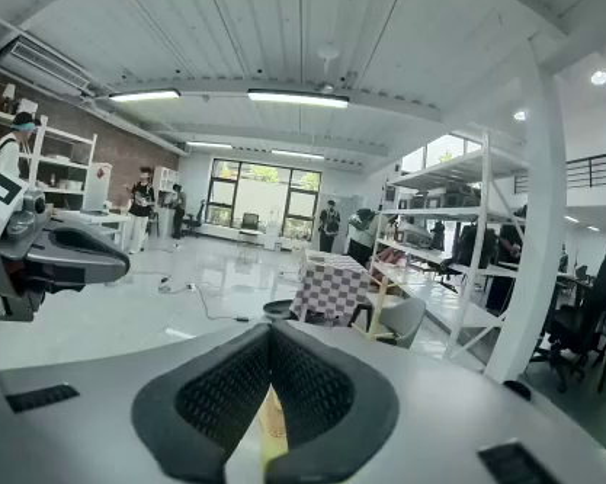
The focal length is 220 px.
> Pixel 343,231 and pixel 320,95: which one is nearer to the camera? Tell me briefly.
Pixel 320,95 is in front.
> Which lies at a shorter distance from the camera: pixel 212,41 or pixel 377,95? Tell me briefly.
Pixel 212,41 is closest.
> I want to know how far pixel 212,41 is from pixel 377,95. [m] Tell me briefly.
Roughly 2.04 meters.
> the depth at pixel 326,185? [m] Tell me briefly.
5.38 meters.
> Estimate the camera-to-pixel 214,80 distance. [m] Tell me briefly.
Roughly 2.25 meters from the viewpoint.
